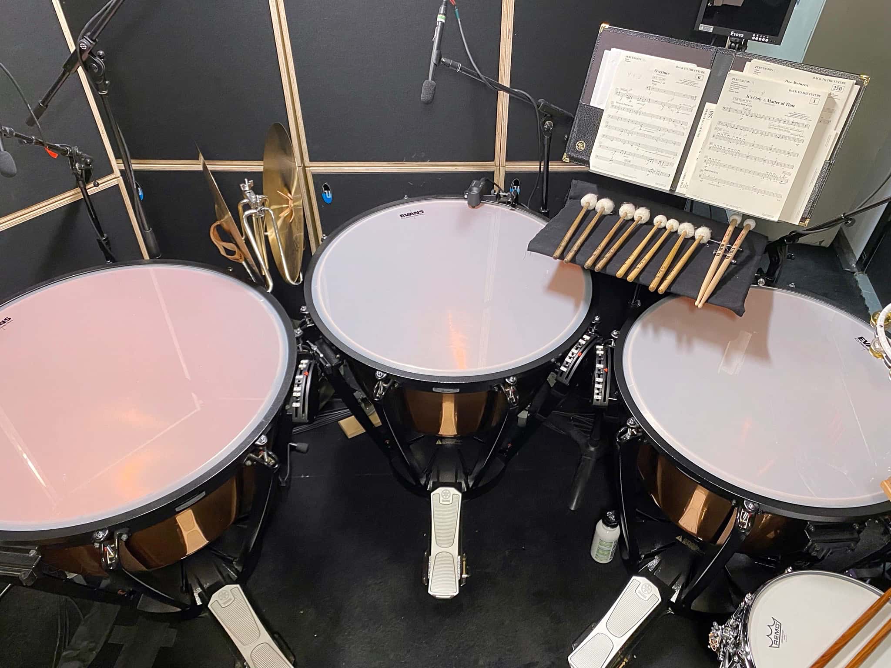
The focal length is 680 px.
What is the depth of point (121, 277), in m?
1.79
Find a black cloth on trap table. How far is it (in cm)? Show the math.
Position in the image: (692, 268)
Opposite edges: (551, 218), (753, 273)
Apparent span = √((753 - 551)² + (273 - 218)²) = 209 px
Actual span ≈ 52.5 cm
Distance = focal length · actual span / apparent span = 680 · 52.5 / 209 = 170.8 cm
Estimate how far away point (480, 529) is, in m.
2.06
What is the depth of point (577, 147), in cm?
184.1
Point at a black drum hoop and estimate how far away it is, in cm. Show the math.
Position in the image: (420, 377)
Opposite edges: (306, 281), (565, 353)
Apparent span = √((565 - 306)² + (353 - 281)²) = 269 px
Actual span ≈ 58.3 cm
Distance = focal length · actual span / apparent span = 680 · 58.3 / 269 = 147.4 cm
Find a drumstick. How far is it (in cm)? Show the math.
Position in the image: (718, 254)
Opposite edges: (696, 305), (738, 214)
Apparent span = √((738 - 696)² + (305 - 214)²) = 100 px
Actual span ≈ 25.8 cm
Distance = focal length · actual span / apparent span = 680 · 25.8 / 100 = 175.4 cm
